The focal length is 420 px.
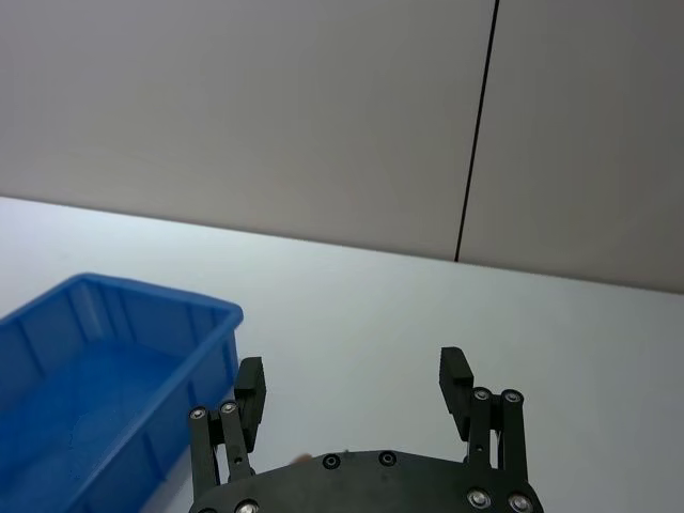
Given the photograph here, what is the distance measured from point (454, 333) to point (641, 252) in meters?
0.26

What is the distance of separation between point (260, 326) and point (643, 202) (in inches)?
17.53

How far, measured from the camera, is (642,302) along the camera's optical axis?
0.47 metres

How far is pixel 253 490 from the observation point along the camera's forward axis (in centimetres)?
10.6

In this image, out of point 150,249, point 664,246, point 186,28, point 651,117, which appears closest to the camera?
point 651,117

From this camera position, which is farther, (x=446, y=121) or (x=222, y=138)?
(x=222, y=138)

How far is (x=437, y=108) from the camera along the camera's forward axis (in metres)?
0.48

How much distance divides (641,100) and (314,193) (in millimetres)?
382

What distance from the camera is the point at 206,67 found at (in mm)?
537

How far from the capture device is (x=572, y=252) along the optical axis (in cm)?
52.0

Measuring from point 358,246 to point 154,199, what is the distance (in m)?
0.33

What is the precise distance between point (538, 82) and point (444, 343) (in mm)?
293

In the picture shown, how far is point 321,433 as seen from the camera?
0.33m

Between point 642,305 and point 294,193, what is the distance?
44.4 centimetres

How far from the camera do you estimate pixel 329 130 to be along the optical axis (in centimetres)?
53.3

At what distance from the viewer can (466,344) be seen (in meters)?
0.42

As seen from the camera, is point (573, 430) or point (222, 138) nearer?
point (573, 430)

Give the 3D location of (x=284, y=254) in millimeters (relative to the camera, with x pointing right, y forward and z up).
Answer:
(-74, 565, 3)

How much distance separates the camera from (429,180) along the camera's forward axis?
527 millimetres

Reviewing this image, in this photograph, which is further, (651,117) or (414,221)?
(414,221)

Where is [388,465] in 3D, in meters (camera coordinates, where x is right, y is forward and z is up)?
(0.013, 0.111, -0.055)

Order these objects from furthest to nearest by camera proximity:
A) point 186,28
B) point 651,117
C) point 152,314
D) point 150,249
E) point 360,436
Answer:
point 150,249
point 186,28
point 651,117
point 152,314
point 360,436

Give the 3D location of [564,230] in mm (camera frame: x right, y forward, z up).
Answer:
(274, 509, 33)
